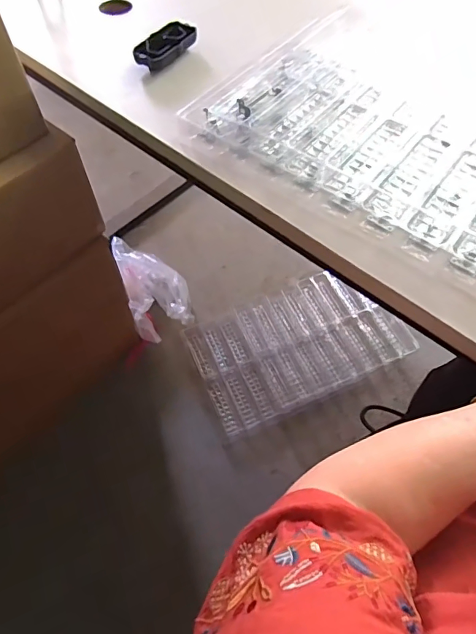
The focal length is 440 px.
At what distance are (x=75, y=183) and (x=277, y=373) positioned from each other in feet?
2.22

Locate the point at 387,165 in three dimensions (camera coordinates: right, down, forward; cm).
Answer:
(17.3, -17.5, 50.7)

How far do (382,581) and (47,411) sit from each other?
92.8 cm

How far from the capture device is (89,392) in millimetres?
1037

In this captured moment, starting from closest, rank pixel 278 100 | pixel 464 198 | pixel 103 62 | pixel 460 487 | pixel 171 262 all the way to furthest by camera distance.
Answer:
1. pixel 460 487
2. pixel 464 198
3. pixel 278 100
4. pixel 103 62
5. pixel 171 262

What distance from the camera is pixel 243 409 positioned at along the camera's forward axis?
112.7 cm

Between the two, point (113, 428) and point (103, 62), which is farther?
point (113, 428)

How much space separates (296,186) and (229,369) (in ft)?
2.38

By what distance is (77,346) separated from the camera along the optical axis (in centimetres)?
98.8

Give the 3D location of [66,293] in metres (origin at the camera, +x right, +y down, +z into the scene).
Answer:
(-0.360, -0.050, 0.920)

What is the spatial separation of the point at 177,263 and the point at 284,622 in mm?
1242

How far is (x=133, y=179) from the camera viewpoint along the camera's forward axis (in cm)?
154.0

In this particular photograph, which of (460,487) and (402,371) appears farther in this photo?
(402,371)

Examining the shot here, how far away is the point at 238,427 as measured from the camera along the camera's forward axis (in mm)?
1100

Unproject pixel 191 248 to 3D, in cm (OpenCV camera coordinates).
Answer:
(-15.0, -21.8, 139.6)

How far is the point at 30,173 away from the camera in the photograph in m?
0.72

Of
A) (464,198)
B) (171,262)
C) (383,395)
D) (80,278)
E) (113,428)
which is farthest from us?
(171,262)

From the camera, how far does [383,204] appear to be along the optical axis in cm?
47.7

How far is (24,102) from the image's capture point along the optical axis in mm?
650

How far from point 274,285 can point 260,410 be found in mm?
407

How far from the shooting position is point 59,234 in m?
0.81

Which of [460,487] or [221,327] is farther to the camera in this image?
[221,327]

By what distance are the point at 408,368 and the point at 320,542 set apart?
3.406 feet
